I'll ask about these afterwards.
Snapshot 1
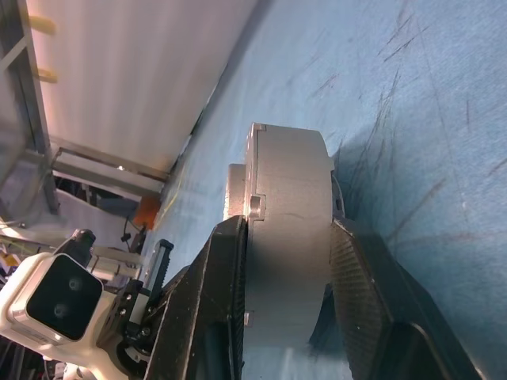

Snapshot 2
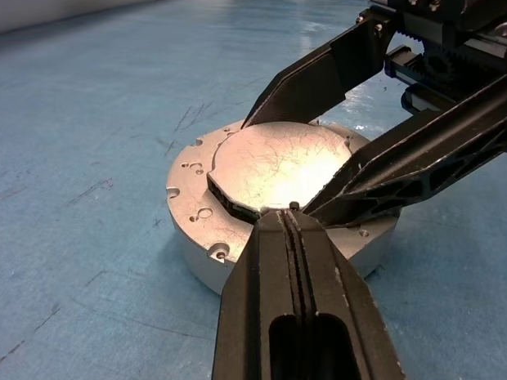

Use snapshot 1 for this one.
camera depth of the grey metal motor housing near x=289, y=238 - 93 mm
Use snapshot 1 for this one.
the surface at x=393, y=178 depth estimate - 127 mm
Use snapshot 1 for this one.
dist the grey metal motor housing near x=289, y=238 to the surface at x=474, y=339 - 55 mm
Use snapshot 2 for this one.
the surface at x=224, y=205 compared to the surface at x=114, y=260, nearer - the surface at x=224, y=205
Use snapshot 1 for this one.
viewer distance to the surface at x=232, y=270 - 71 mm
